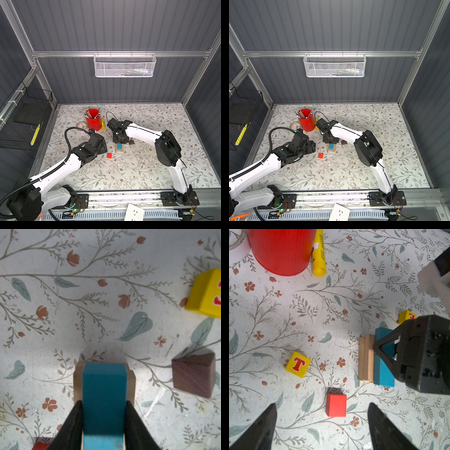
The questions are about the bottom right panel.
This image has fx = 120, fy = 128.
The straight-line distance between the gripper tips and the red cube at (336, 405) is 0.114 metres.
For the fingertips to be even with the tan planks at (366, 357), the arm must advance 0.119 metres.
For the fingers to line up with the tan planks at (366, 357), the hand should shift 0.080 metres to the right.
